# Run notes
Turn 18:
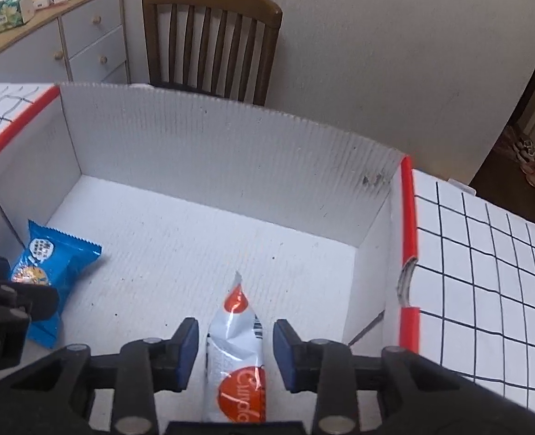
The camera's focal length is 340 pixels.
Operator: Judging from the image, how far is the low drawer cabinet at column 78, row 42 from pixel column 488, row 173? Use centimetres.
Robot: about 216 centimetres
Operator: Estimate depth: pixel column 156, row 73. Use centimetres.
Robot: about 104 centimetres
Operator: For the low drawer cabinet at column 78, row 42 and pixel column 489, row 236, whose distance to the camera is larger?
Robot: the low drawer cabinet at column 78, row 42
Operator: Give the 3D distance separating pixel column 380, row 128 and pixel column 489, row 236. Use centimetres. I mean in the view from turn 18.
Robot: about 81 centimetres
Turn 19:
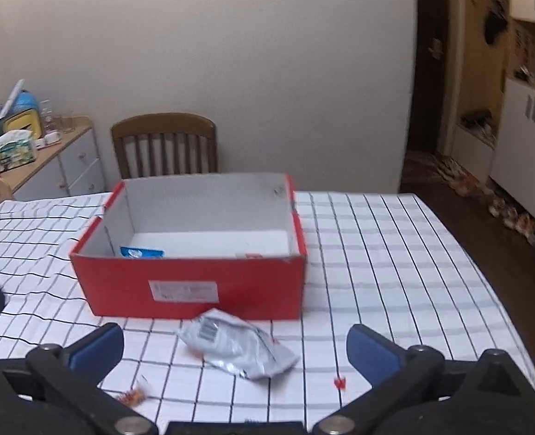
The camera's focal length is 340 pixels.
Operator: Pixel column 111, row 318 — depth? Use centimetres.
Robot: about 41 centimetres
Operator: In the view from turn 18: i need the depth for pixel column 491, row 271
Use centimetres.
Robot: about 31 centimetres
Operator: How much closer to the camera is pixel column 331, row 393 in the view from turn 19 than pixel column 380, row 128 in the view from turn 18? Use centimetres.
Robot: 74 centimetres
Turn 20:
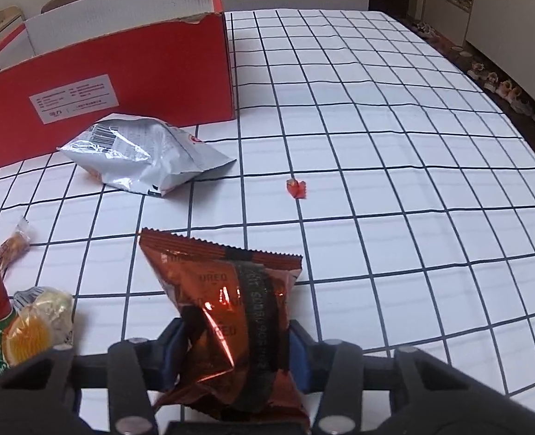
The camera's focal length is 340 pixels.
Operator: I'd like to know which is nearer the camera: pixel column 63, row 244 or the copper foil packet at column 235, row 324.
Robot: the copper foil packet at column 235, row 324
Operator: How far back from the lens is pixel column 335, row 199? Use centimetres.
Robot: about 25 centimetres
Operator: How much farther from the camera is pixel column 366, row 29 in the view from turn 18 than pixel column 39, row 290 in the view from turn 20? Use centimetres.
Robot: 67 centimetres
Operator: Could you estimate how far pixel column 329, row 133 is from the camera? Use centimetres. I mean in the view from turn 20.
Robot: about 29 centimetres
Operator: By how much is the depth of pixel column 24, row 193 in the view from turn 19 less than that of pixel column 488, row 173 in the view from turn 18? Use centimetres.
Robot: 103 centimetres
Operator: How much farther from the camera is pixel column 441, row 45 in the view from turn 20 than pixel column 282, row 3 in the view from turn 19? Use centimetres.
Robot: 108 centimetres
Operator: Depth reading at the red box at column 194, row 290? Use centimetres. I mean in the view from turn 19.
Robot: about 38 centimetres
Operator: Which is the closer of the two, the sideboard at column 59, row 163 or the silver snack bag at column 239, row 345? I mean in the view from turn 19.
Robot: the silver snack bag
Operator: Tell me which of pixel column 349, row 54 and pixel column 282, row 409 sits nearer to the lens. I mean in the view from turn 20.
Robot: pixel column 282, row 409
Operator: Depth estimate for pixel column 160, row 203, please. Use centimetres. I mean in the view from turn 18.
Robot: about 30 centimetres
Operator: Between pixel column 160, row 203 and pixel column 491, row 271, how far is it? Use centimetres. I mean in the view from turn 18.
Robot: about 34 centimetres
